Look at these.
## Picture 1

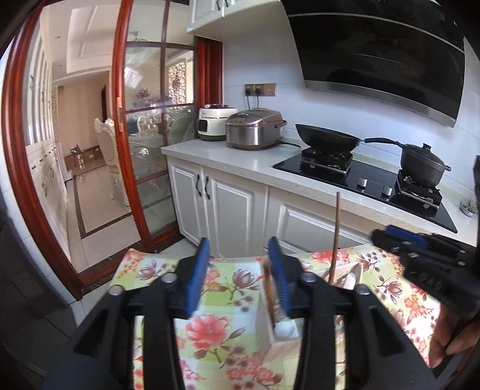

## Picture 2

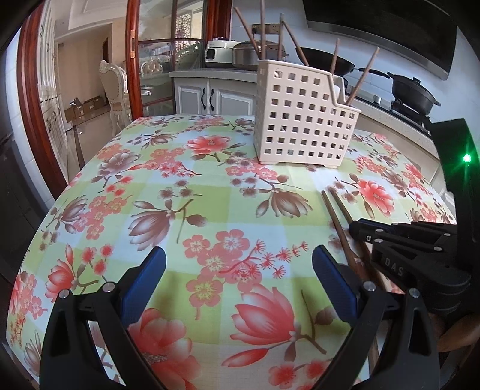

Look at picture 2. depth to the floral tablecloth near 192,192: 8.6 inches
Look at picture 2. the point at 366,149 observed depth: 14.5 inches
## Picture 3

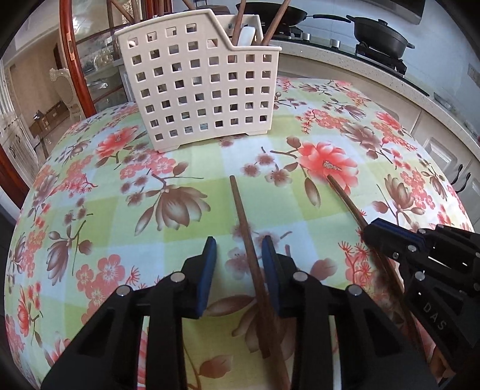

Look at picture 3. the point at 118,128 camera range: 10.0 inches
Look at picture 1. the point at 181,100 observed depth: 50.0 inches
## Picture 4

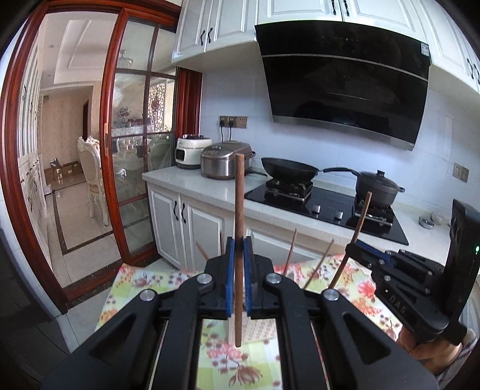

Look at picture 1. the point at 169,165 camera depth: 45.3 inches
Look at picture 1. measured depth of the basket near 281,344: 5.3 inches
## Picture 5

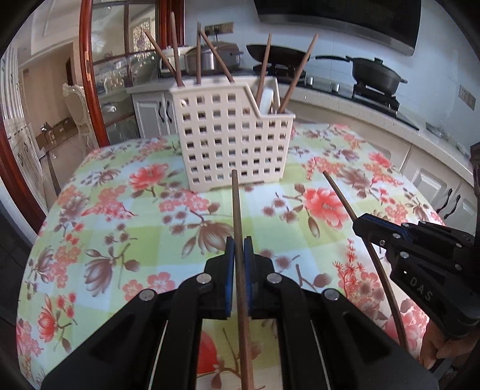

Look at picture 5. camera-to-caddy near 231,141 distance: 8.8 inches
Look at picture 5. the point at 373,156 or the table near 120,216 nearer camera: the table near 120,216
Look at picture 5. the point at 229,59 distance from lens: 34.1 inches
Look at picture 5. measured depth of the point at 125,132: 47.6 inches
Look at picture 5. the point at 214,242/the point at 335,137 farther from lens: the point at 335,137
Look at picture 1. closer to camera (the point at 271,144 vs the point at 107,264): the point at 271,144
